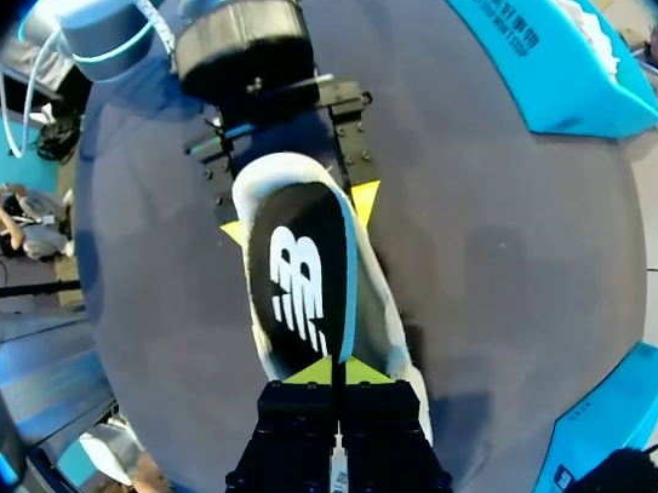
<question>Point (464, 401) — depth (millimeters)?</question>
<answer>209 millimeters.</answer>
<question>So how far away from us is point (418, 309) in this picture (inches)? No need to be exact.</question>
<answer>9 inches.</answer>
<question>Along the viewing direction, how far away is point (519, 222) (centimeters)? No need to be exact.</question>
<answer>21 centimeters.</answer>
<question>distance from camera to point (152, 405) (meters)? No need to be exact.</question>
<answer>0.23 meters.</answer>
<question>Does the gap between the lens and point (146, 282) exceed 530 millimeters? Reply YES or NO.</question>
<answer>NO.</answer>
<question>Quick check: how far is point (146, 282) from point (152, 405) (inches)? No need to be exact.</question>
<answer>7 inches.</answer>
